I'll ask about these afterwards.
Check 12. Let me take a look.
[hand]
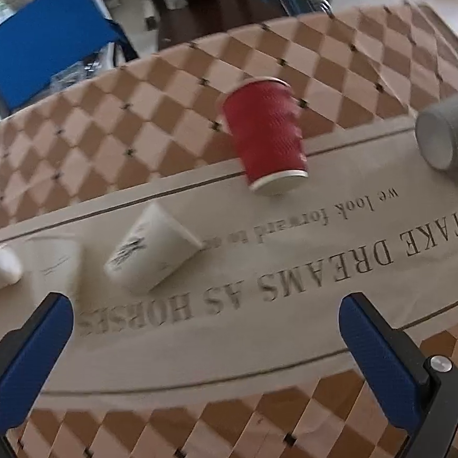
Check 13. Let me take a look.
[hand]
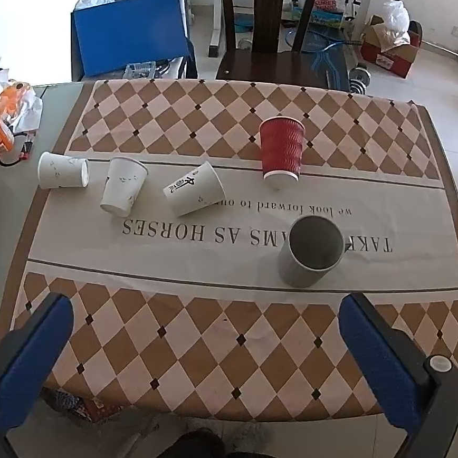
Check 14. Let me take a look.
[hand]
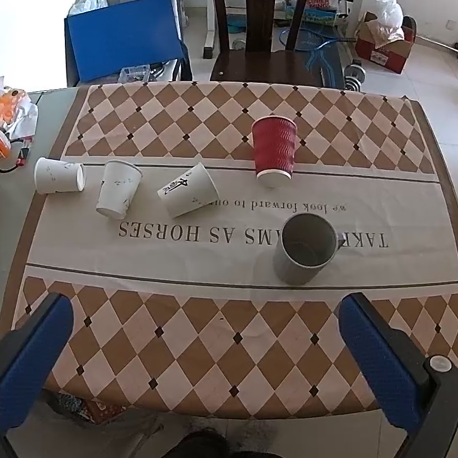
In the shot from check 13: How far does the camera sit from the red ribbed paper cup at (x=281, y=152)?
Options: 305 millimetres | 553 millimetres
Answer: 553 millimetres
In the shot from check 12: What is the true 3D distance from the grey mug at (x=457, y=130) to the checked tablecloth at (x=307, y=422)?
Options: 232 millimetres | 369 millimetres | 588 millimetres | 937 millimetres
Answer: 369 millimetres
